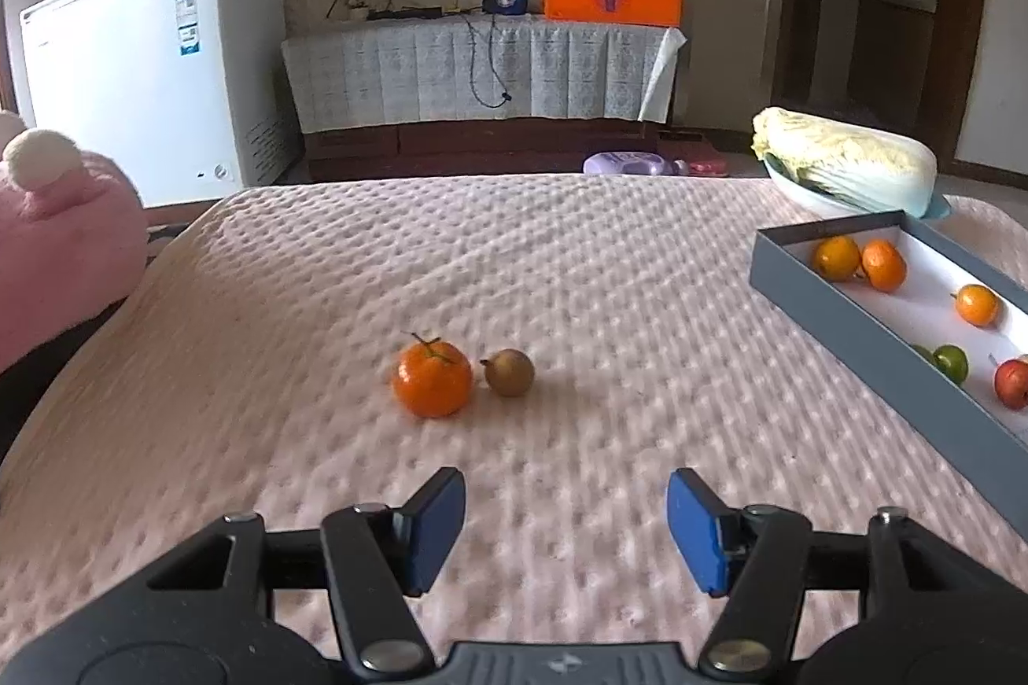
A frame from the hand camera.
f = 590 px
Is it true that the cabbage is anywhere but the right half of the image?
Answer:
no
If I stand where the camera is, which way do I move my hand to go from the cabbage to the small brown fruit at 509,371, left or right?
Answer:
left
A graduated filter darkens the photo progressively toward its top edge. Which of the small brown fruit at 509,371 or the cabbage gets darkened more?
Answer:
the cabbage
Tapping the long grey box at 883,354 on its right edge sends it which way, away from the centre or toward the centre of the image?
Answer:
toward the centre
Assuming they are the same real size, which would fill more of this camera's frame, the small brown fruit at 509,371 or the cabbage?
Answer:
the small brown fruit
A list sorted from nearest to farthest from the camera puts the small brown fruit at 509,371 before the cabbage. Is that order wrong or correct?
Answer:
correct
